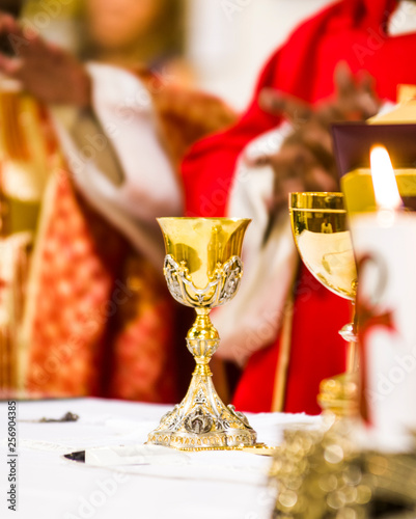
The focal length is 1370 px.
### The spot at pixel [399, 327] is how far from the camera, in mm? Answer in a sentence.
The camera sees the spot at pixel [399, 327] at a depth of 933 millimetres.

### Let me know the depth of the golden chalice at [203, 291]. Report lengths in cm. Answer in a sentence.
The camera sees the golden chalice at [203, 291] at a depth of 134.3 centimetres.

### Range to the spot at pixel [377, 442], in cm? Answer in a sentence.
Along the camera's viewing axis, the spot at pixel [377, 442] is 93.3 centimetres out.

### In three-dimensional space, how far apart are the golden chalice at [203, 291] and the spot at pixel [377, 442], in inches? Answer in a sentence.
The golden chalice at [203, 291] and the spot at pixel [377, 442] sit about 17.2 inches from each other.

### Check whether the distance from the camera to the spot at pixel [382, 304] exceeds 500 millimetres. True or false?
True.

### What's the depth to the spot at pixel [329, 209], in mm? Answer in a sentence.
The depth of the spot at pixel [329, 209] is 1258 millimetres.

